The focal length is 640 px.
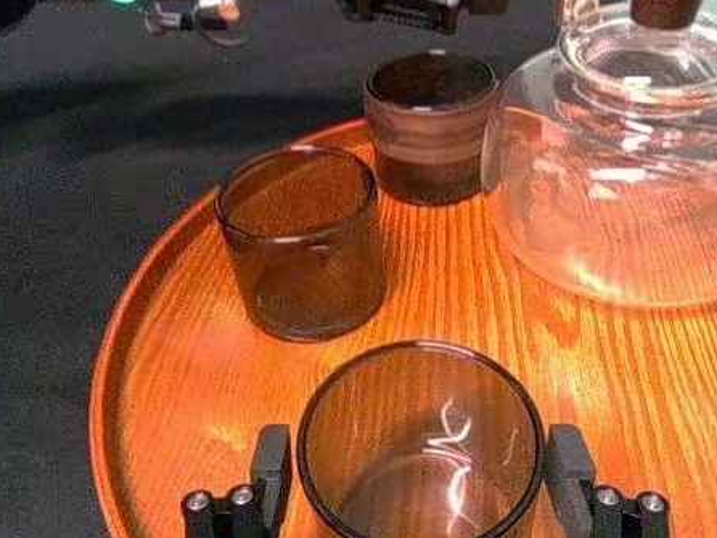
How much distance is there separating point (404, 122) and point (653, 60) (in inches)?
4.63

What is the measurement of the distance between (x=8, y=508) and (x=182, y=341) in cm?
8.7

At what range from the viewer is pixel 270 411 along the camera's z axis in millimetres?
250

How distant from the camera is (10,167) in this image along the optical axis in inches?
16.82

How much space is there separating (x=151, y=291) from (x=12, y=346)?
0.222ft

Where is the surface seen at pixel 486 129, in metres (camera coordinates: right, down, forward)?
(0.060, -0.066, 0.292)

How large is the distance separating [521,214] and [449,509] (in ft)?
0.436

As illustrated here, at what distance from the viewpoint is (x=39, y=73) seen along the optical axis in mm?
542

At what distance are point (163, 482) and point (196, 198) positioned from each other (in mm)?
185

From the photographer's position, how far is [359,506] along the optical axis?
0.195 m

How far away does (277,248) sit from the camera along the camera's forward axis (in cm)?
24.4

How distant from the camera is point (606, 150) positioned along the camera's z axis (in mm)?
239

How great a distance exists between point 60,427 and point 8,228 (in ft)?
0.533

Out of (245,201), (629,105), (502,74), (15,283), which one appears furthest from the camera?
(502,74)

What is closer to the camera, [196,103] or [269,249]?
[269,249]

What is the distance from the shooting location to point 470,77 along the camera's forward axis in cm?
34.2

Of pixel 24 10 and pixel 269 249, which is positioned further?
pixel 24 10

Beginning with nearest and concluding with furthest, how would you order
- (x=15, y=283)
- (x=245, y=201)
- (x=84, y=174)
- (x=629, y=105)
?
1. (x=629, y=105)
2. (x=245, y=201)
3. (x=15, y=283)
4. (x=84, y=174)

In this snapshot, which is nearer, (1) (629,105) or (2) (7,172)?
(1) (629,105)

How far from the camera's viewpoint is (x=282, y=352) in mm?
273

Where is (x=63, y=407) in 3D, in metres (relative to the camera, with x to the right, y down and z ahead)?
(-0.122, 0.057, 0.270)

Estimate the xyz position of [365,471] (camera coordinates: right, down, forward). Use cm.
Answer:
(0.2, 6.4, 20.1)

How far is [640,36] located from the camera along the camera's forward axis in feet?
0.806
